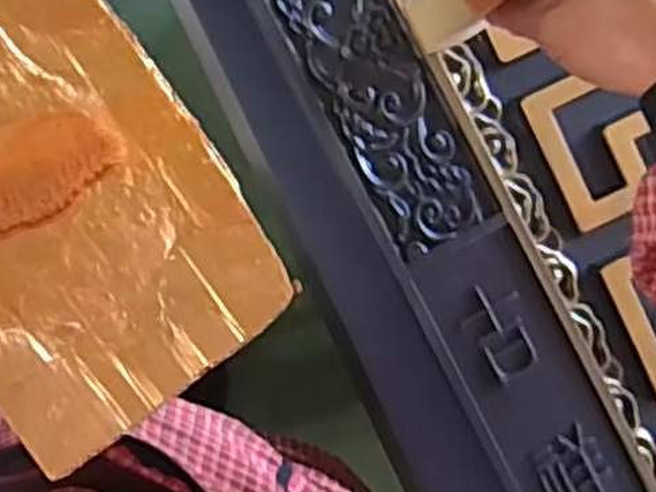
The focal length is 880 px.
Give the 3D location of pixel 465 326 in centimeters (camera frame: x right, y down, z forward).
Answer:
(6.9, 4.3, 47.7)

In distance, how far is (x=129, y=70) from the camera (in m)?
0.295

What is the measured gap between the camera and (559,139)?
1.813 ft

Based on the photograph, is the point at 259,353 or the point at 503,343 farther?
the point at 259,353

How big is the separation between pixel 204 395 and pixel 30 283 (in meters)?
0.966

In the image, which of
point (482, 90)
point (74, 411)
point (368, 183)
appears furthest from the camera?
point (482, 90)

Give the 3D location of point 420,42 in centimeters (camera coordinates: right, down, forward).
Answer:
(4.5, -10.5, 46.4)

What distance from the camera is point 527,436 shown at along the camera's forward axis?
48.3 cm

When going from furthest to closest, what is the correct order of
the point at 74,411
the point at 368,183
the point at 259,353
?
the point at 259,353, the point at 368,183, the point at 74,411

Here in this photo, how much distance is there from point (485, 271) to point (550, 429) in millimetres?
91

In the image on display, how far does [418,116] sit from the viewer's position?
0.471m

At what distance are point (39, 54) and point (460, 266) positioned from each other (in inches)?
10.29

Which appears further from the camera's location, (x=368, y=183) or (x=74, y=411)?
(x=368, y=183)

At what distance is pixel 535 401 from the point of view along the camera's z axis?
485 mm

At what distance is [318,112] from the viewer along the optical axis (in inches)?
18.10

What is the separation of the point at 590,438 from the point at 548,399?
31 millimetres

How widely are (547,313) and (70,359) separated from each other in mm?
281

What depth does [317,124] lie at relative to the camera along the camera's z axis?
461mm

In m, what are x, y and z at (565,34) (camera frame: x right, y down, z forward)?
(0.097, -0.089, 0.388)

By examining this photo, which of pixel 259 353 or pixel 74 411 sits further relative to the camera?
pixel 259 353

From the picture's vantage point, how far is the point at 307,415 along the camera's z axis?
4.039 ft

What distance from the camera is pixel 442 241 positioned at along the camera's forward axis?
472mm

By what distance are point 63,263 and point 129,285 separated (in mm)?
24
